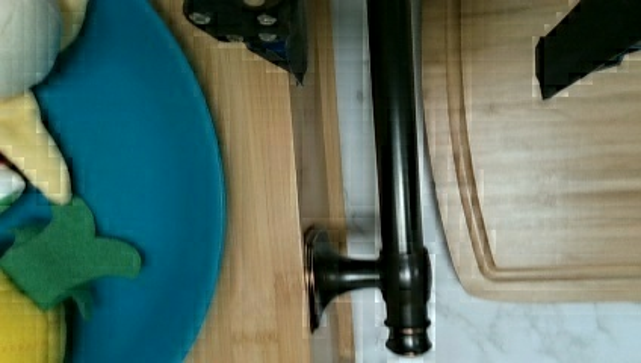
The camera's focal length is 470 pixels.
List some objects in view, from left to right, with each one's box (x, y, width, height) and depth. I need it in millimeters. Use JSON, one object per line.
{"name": "white plush toy", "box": [0, 0, 86, 204], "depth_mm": 166}
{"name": "yellow plush corn", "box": [0, 272, 67, 91], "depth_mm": 186}
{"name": "green felt toy", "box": [0, 197, 141, 121], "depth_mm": 201}
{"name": "blue plate", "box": [35, 0, 190, 363], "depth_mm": 205}
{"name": "black metal handle", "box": [305, 0, 126, 355], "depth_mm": 236}
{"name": "wooden cutting board", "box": [422, 0, 219, 301], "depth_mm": 291}

